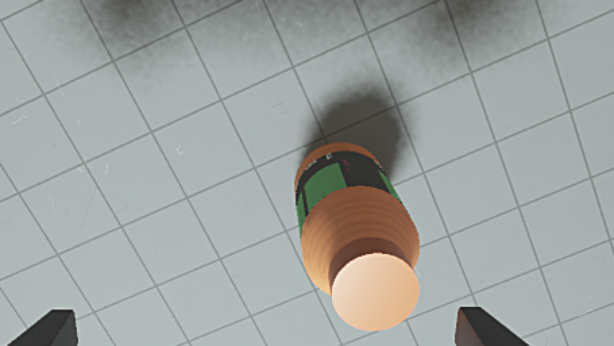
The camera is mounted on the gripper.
In this image, the depth of the bottle near <356, 237> is roughly twenty-two centimetres.
The 3D distance between the bottle near <356, 237> and the spot at pixel <231, 327> comes to fourteen centimetres.
The distance of the spot at pixel <240, 341> from the spot at pixel <386, 234> is about fifteen centimetres.
The depth at the spot at pixel <386, 234> is twenty-two centimetres.
Between the spot at pixel <346, 58> and the spot at pixel <240, 341>, the more distant from the lens is the spot at pixel <240, 341>.
Looking through the camera, the spot at pixel <231, 327> is about thirty-three centimetres away.
The estimated depth of the spot at pixel <591, 302> from the camera is thirty-four centimetres.
The spot at pixel <265, 11> lies at roughly twenty-eight centimetres from the camera.
